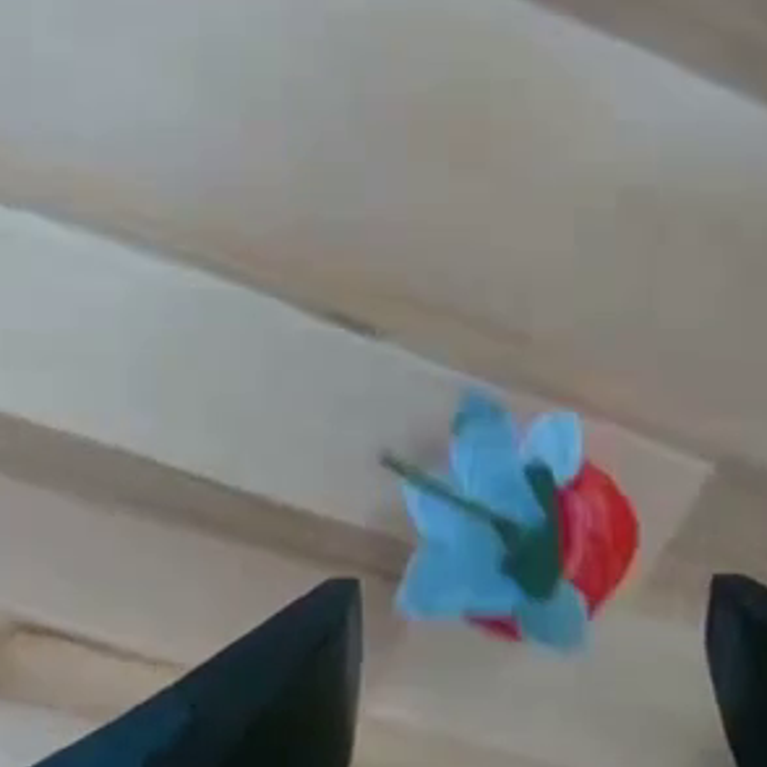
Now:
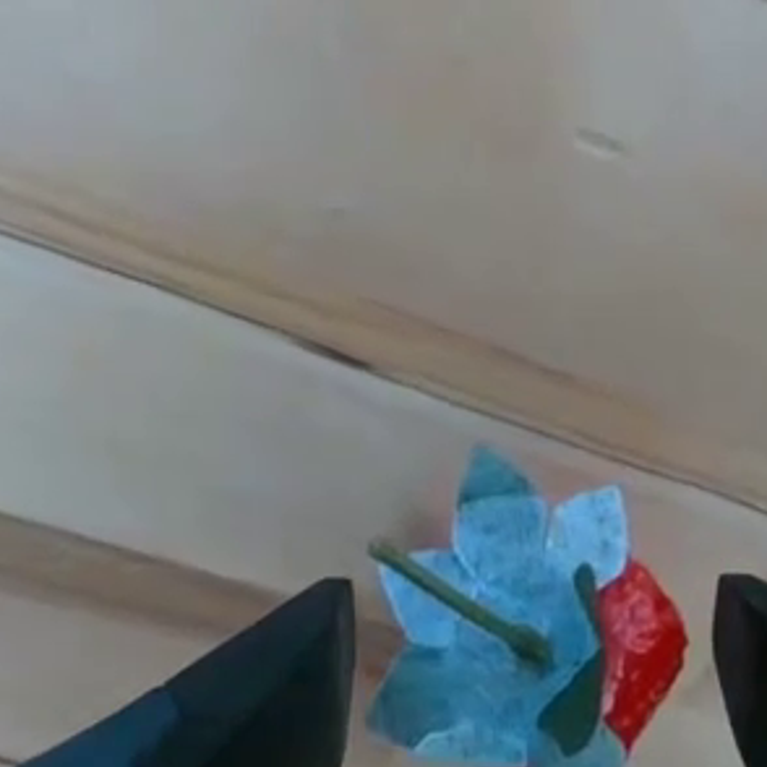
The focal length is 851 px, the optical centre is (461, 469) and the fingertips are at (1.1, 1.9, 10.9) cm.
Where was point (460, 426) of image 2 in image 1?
[446, 377]
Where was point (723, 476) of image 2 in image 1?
[655, 423]
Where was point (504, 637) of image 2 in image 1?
[492, 522]
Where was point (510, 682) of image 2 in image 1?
[496, 555]
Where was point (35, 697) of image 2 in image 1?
[117, 591]
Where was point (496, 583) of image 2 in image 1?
[484, 486]
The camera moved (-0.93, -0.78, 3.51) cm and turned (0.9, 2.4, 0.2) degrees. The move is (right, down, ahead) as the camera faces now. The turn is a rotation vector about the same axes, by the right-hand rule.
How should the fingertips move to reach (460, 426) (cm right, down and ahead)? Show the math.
In image 1: (446, 377)
Lens distortion: small
Corrected for the turn = (446, 377) rotated by (-0.9, -2.4, -0.2) degrees = (410, 390)
Shift in x = 410 − 460 = -50 px
Pixels from centre = 410 − 461 = -51 px
Depth = (focal length × move right − pixels from centre × move ahead) / shift = (851 × (-0.93) − (-51) × 3.51) / (-50) = (-791.43 − (-179.01)) / (-50) = -612.42 / (-50) = 12.2 cm
Right of the camera = (x − centre x) × depth / focal length = (460 − 461) × 12.2 / 851 = 0.0 cm
Down from the camera = (y − centre y) × depth / focal length = (426 − 469) × 12.2 / 851 = -0.6 cm
Offset = (right, down, depth) − fingertips = (0.0, -0.6, 12.2) − (1.1, 1.9, 10.9) = (-1.1, -2.5, 1.3) cm
Would closing now pinch that exact spot? no
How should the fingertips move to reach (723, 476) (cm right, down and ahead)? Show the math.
In image 1: (655, 423)
Lens distortion: small
Corrected for the turn = (655, 423) rotated by (-0.9, -2.4, -0.2) degrees = (618, 436)
Shift in x = 618 − 723 = -105 px
Pixels from centre = 618 − 461 = 157 px
Depth = (focal length × move right − pixels from centre × move ahead) / shift = (851 × (-0.93) − 157 × 3.51) / (-105) = (-791.43 − 551.07) / (-105) = -1342.5 / (-105) = 12.8 cm
Right of the camera = (x − centre x) × depth / focal length = (723 − 461) × 12.8 / 851 = 3.9 cm
Down from the camera = (y − centre y) × depth / focal length = (476 − 469) × 12.8 / 851 = 0.1 cm
Offset = (right, down, depth) − fingertips = (3.9, 0.1, 12.8) − (1.1, 1.9, 10.9) = (2.8, -1.8, 1.9) cm
Would closing now pinch that exact spot? no
